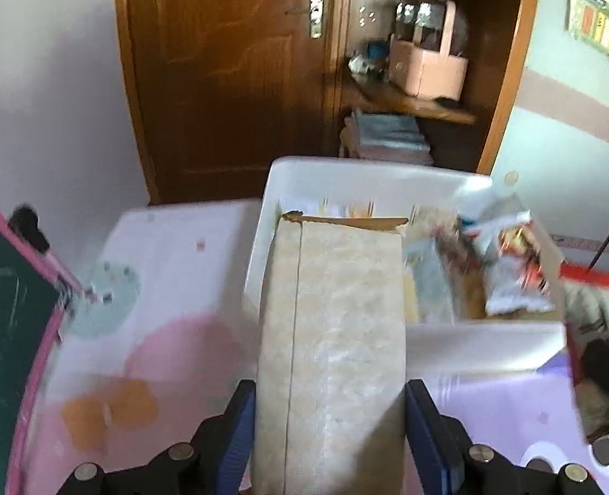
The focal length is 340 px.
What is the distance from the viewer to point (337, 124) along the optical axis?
1.390 meters

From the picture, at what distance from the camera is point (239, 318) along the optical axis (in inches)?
12.85

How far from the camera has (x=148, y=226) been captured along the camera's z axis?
44.5cm

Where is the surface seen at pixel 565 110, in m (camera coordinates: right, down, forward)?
(0.713, -0.430, 0.681)

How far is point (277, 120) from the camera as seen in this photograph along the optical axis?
1.387 metres

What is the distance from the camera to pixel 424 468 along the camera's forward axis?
0.240ft

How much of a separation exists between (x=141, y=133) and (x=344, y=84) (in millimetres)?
914

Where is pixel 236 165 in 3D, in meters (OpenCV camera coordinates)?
(-0.316, -0.387, 1.525)

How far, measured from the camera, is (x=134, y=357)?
11.32 inches

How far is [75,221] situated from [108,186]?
0.866 ft

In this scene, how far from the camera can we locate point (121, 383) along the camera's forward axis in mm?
265

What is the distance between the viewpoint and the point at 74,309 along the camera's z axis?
0.332 metres

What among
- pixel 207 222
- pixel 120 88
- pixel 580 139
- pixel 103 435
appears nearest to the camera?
pixel 103 435

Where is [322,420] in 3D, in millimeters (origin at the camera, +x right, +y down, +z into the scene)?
(5, 55, 98)

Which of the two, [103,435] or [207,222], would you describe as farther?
[207,222]

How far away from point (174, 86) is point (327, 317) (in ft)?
4.806

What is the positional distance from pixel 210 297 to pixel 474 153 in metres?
0.813

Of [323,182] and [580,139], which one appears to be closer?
[323,182]

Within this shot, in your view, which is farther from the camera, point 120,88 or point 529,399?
point 120,88

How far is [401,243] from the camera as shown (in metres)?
0.134

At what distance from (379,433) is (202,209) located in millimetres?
430

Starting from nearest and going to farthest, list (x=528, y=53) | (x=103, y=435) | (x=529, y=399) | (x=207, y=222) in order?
(x=103, y=435), (x=529, y=399), (x=207, y=222), (x=528, y=53)

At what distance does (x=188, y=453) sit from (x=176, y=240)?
1.256ft
